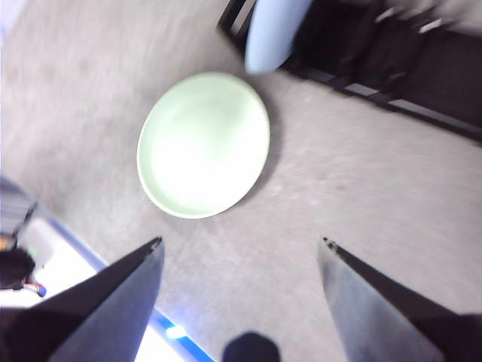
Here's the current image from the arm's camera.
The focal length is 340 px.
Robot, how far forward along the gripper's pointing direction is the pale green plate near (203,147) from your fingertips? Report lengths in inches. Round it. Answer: 14 inches
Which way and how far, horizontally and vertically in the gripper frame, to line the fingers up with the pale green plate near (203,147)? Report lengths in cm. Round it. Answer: left: 6 centimetres, down: 6 centimetres
